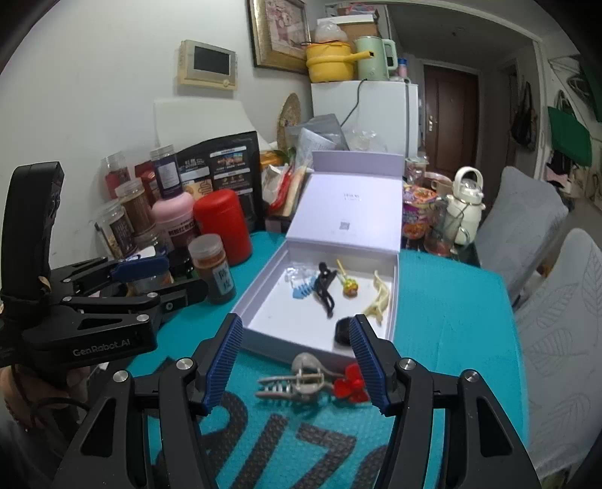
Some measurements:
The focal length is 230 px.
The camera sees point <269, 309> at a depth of 38.7 centimeters.
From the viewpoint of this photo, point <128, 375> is 6.2 centimeters away.
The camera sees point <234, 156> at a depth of 48.9 centimeters.
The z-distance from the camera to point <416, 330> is 31.6 centimeters.
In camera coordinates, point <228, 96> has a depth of 61.4 centimeters.
